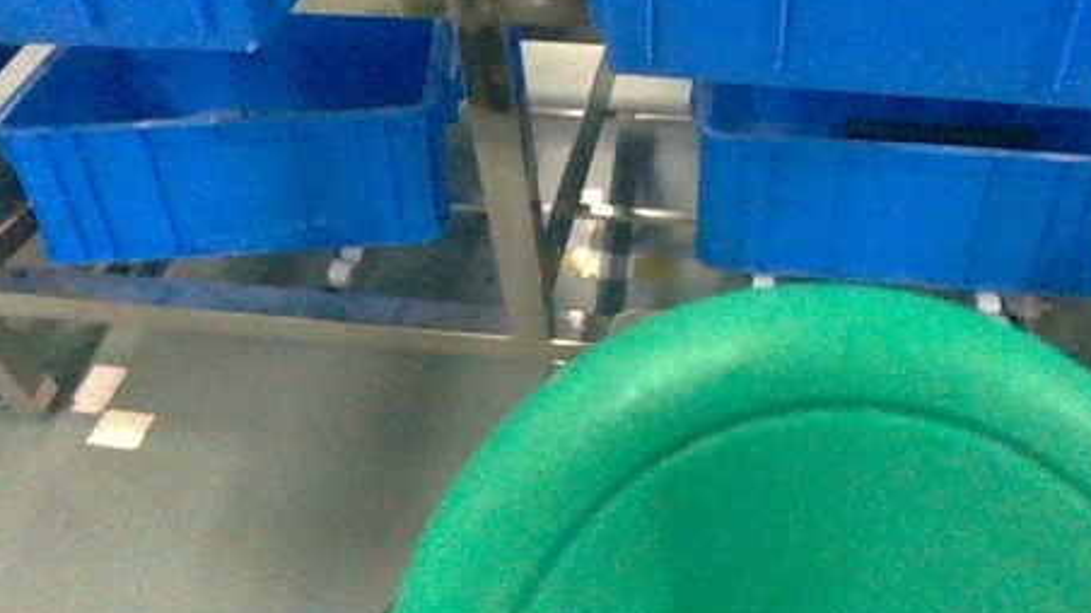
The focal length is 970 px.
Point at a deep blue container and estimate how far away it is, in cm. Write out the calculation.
Position in the image: (302, 143)
Endpoints: (2, 153), (450, 124)
Size in the image = √((450 − 2)² + (153 − 124)²) = 449 px
Actual size ≈ 43.4 cm
Depth = focal length × actual size / size in the image = 970 × 43.4 / 449 = 93.8 cm
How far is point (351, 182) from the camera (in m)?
0.99
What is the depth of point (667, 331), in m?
0.12
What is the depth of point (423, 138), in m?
0.97
